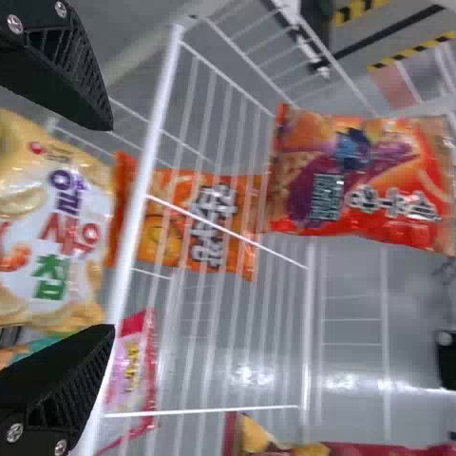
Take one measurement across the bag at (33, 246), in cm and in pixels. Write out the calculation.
True span ~ 22.8 cm
Edges: (26, 324), (45, 131)
Span in pixels = sqrt((45 - 26)**2 + (324 - 131)**2) = 194 px
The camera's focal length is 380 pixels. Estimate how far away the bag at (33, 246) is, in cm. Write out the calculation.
Depth = focal length * true span / span in pixels = 380 * 22.8 / 194 = 44.7 cm
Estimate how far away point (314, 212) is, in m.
0.400
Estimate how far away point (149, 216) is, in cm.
52.6
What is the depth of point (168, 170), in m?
0.541
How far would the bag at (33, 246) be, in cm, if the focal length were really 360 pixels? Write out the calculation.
Depth = focal length * true span / span in pixels = 360 * 22.8 / 194 = 42.3 cm
